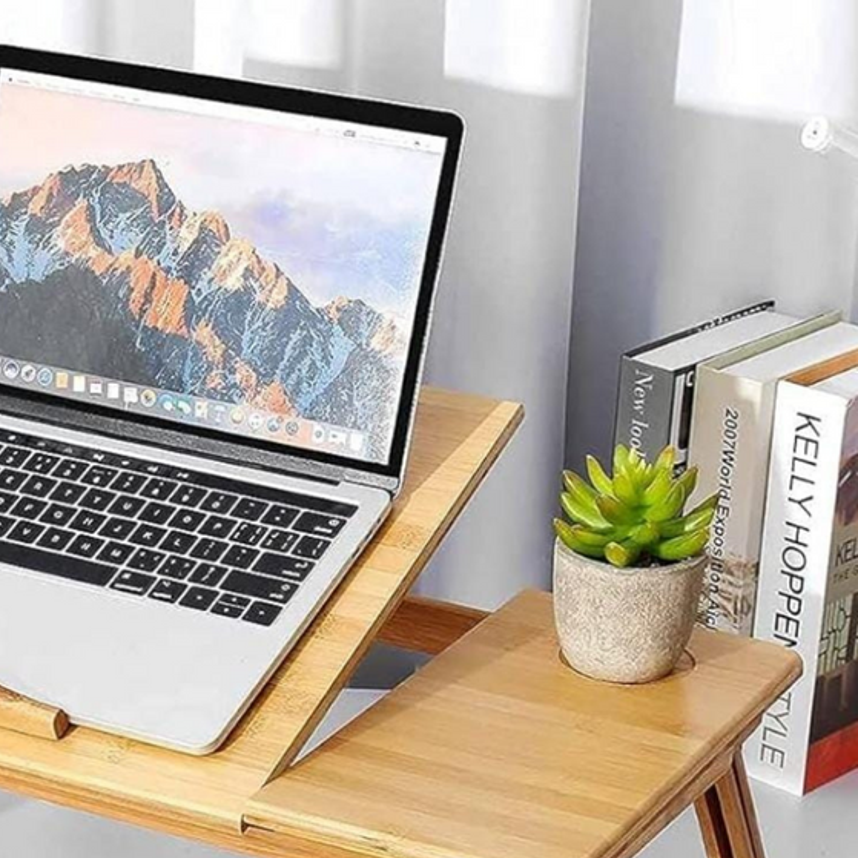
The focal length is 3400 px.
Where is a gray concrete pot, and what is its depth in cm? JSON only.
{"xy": [623, 616], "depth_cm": 192.2}
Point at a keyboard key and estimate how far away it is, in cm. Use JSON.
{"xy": [39, 559], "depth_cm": 199.4}
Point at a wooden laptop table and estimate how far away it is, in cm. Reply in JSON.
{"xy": [315, 803], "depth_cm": 184.0}
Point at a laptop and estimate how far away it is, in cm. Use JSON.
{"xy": [140, 398], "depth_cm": 206.7}
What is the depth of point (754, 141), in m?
2.358
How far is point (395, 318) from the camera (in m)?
1.993
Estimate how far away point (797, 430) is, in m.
2.274
